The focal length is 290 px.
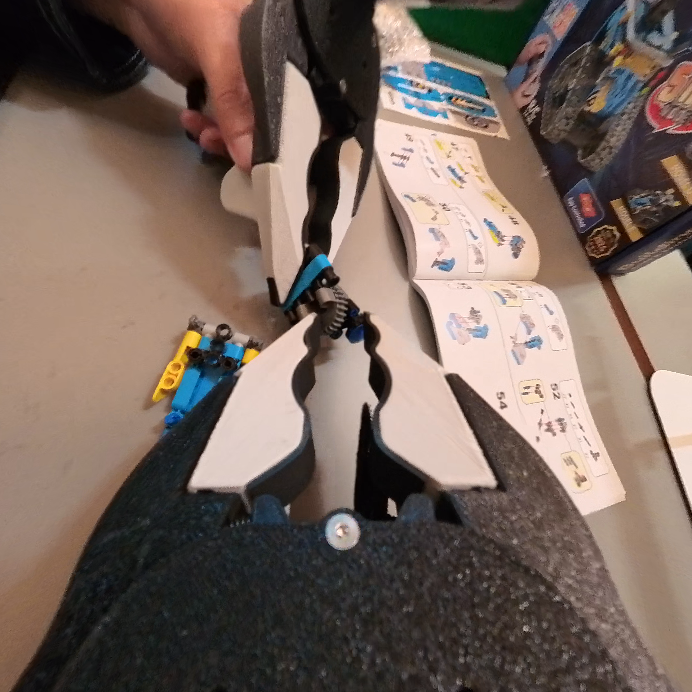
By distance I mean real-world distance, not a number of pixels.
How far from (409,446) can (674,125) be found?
0.366 m

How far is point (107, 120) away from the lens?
20.3 centimetres

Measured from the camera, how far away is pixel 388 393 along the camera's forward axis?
8.7cm

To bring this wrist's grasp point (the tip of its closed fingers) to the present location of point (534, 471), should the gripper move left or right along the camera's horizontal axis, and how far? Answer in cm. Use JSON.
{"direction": "right", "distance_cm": 4.3}

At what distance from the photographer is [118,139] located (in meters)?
0.200

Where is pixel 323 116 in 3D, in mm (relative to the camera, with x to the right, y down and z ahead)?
(-13, -129, 164)

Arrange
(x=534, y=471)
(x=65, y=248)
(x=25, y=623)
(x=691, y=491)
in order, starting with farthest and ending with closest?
(x=691, y=491) → (x=65, y=248) → (x=25, y=623) → (x=534, y=471)

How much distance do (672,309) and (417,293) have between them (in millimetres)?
319

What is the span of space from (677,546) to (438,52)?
57.0cm

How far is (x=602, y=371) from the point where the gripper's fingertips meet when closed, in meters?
0.251

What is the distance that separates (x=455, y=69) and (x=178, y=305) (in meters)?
0.461

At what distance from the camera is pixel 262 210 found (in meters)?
0.137

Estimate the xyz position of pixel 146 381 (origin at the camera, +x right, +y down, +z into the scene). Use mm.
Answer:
(-105, 19, 153)

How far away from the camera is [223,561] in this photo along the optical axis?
0.156ft

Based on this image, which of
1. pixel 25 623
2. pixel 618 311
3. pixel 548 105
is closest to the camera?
pixel 25 623

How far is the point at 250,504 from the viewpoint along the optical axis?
0.064m

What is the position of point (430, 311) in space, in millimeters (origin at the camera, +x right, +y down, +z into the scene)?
(61, -25, 208)

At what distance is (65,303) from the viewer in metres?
0.155

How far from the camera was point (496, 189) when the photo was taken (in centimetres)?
29.6

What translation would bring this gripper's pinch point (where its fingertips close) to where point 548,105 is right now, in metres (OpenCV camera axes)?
(0.242, -0.272, 0.194)

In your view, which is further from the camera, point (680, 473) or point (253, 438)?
point (680, 473)

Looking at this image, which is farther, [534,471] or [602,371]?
[602,371]

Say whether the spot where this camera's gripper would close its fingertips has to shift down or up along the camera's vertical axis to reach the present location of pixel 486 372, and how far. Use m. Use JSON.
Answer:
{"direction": "down", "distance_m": 0.034}

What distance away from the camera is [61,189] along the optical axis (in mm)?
177

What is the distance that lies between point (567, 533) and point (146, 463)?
0.292ft

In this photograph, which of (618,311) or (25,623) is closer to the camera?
(25,623)

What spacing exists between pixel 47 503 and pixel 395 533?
0.161 metres
